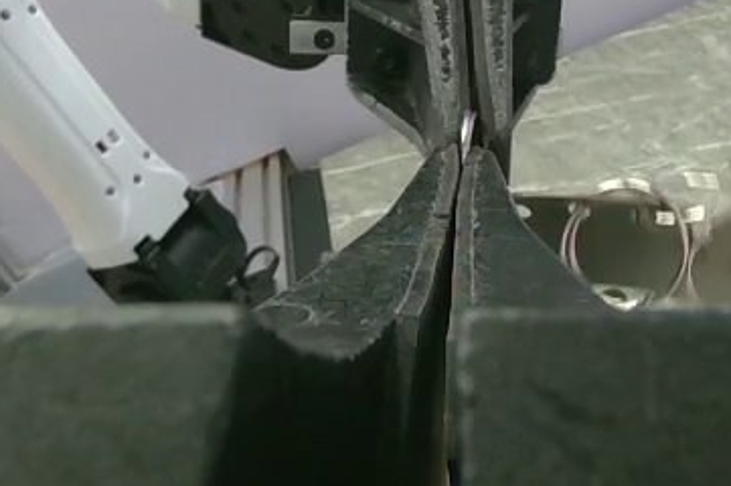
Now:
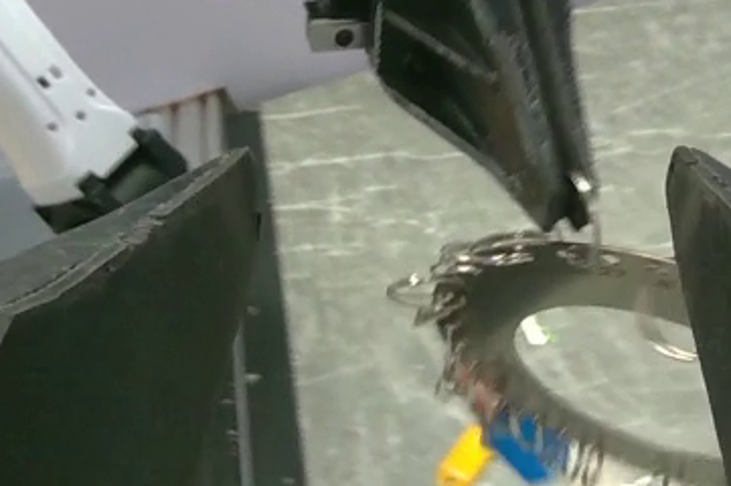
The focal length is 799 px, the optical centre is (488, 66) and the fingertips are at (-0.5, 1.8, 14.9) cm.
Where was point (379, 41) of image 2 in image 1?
[347, 34]
